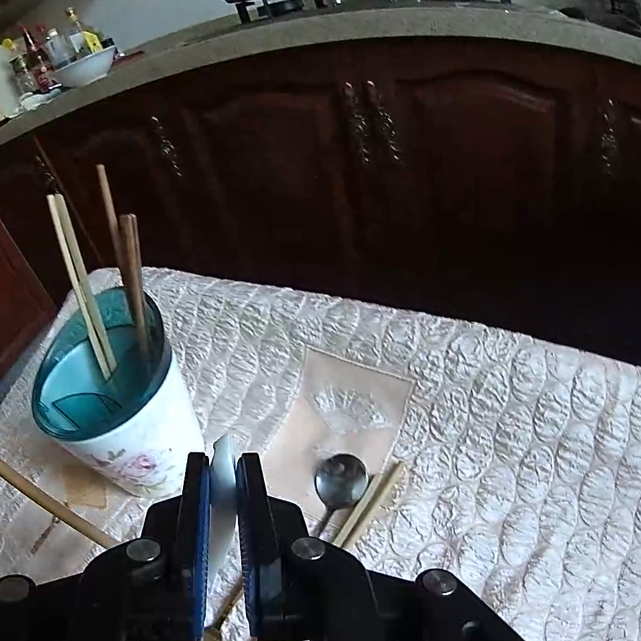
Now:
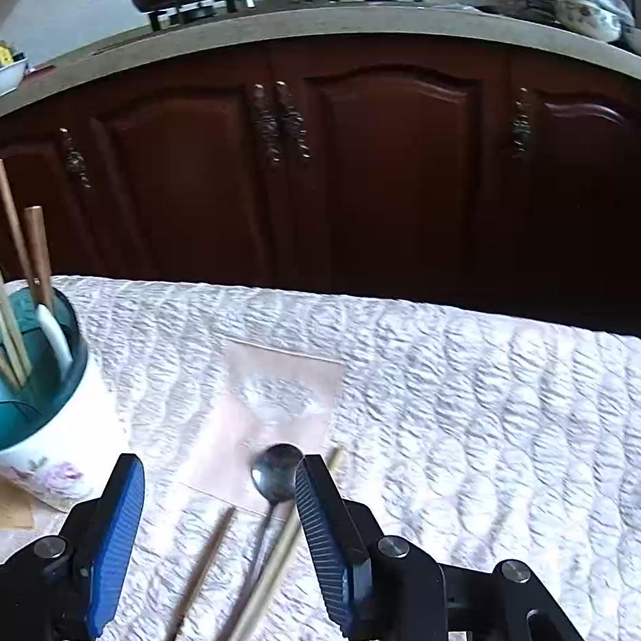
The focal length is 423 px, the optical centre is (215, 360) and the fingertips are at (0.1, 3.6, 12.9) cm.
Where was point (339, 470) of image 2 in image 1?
[396, 485]
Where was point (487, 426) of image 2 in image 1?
[541, 459]
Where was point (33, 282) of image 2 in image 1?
[126, 286]
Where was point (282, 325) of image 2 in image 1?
[359, 338]
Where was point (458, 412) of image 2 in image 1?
[516, 442]
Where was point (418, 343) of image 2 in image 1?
[485, 370]
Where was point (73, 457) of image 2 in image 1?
[149, 450]
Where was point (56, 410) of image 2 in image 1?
[138, 407]
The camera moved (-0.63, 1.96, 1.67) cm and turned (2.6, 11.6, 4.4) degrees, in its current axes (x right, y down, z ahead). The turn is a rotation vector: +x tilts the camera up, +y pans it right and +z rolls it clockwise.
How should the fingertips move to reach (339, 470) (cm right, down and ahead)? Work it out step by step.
In image 1: (396, 485)
Lens distortion: too large to triangulate
Depth by eye ≈ 29.0 cm
Right of the camera ≈ 9.0 cm
Down from the camera ≈ 8.0 cm
From the fingertips = (right, down, depth) - fingertips = (9.0, 8.0, 29.0) - (0.1, 3.6, 12.9) = (8.9, 4.4, 16.1) cm
If I closed now, would that point be between the fingertips? no
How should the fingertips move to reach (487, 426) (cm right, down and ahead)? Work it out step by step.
In image 1: (541, 459)
Lens distortion: too large to triangulate
Depth by eye ≈ 26.4 cm
Right of the camera ≈ 20.2 cm
Down from the camera ≈ 4.9 cm
From the fingertips = (right, down, depth) - fingertips = (20.2, 4.9, 26.4) - (0.1, 3.6, 12.9) = (20.1, 1.3, 13.5) cm
If I closed now, would that point be between the fingertips? no
